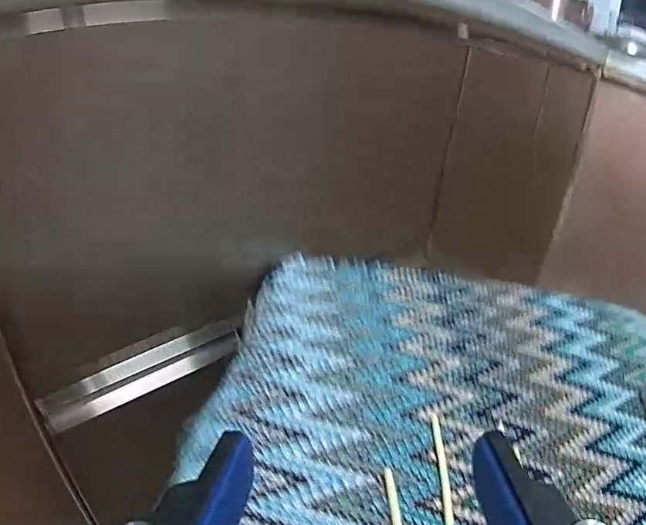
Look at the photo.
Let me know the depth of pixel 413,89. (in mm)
525 mm.
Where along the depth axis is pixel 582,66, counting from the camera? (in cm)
84.1 cm.
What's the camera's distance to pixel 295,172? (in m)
0.464 m.
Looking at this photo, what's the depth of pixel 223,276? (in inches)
18.0 in.
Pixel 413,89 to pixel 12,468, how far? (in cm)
58.8 cm.
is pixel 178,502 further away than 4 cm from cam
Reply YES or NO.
YES.
